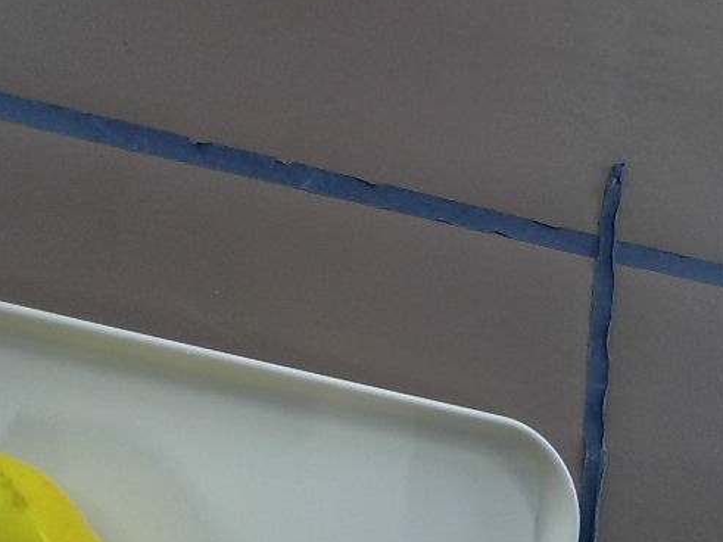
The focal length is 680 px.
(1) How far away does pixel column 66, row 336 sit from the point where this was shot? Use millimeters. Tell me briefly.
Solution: Maybe 221mm.
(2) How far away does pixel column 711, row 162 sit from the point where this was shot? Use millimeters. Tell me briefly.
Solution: 299mm, roughly.
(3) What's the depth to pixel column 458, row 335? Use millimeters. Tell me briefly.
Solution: Estimated at 255mm.
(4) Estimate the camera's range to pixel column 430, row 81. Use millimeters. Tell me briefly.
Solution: Roughly 277mm from the viewpoint.
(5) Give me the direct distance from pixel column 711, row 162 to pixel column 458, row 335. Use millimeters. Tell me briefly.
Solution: That's roughly 147mm.
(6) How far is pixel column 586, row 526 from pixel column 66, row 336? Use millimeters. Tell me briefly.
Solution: roughly 194mm
